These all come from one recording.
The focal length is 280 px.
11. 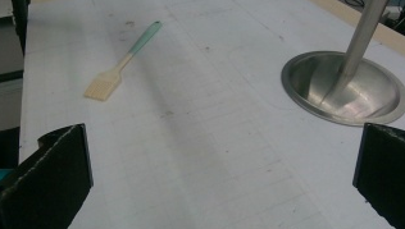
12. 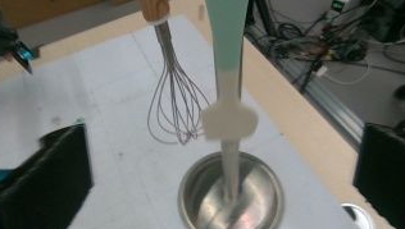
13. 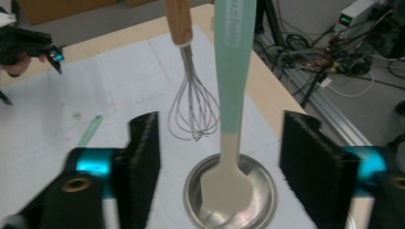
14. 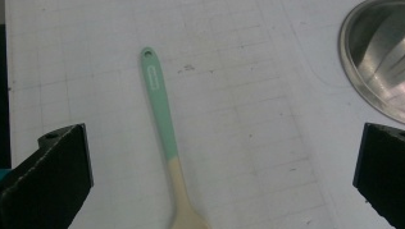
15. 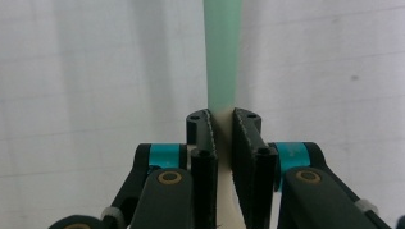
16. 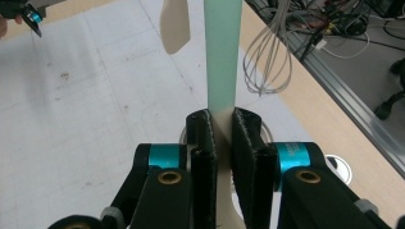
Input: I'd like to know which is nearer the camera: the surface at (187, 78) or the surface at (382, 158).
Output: the surface at (382, 158)
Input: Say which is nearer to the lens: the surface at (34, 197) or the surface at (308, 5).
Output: the surface at (34, 197)
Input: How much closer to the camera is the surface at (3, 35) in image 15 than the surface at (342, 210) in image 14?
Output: 89mm
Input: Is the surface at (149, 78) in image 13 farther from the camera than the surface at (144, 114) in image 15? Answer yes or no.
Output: yes
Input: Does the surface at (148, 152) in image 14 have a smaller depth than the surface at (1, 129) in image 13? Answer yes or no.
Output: yes
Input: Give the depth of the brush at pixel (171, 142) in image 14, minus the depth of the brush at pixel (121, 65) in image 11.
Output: -152mm
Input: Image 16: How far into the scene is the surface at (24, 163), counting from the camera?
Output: 440mm
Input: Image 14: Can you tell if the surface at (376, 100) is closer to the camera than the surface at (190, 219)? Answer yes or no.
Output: no
